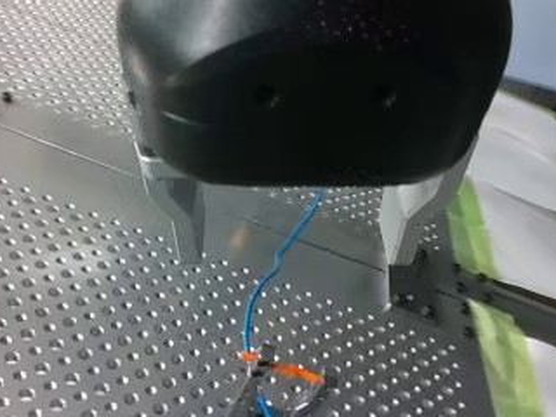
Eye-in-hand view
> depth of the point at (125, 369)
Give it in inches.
about 13.9 inches
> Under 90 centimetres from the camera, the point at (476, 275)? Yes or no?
yes
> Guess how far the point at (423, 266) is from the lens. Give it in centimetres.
about 55.4 centimetres
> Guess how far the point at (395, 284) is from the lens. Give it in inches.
about 20.3 inches
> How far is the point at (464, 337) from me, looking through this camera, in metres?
about 0.498 metres
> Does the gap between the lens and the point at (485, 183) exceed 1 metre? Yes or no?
no
